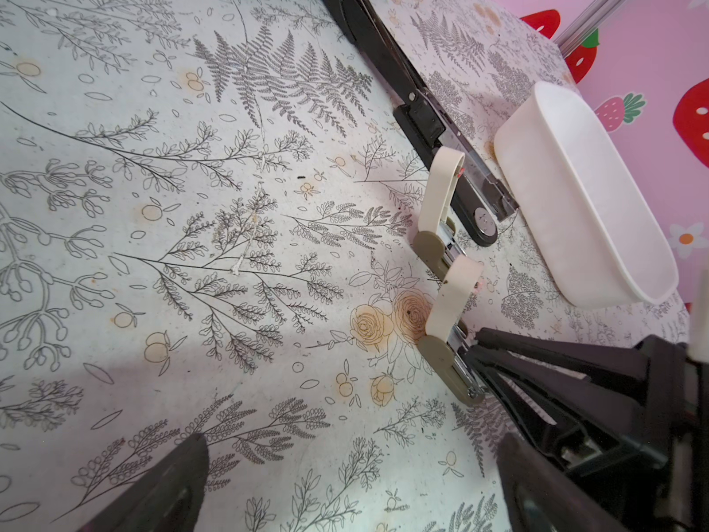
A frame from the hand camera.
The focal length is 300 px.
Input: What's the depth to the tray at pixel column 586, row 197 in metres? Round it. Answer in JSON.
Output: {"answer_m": 0.28}
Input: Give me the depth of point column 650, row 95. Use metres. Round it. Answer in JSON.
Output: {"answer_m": 0.60}
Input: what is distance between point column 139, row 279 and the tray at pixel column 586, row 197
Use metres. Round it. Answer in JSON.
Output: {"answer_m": 0.36}
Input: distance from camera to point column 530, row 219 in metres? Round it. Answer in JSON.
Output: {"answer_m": 0.34}
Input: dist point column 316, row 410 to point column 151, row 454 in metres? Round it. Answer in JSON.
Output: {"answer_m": 0.08}
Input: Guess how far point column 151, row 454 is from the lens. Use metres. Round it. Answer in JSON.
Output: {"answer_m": 0.13}
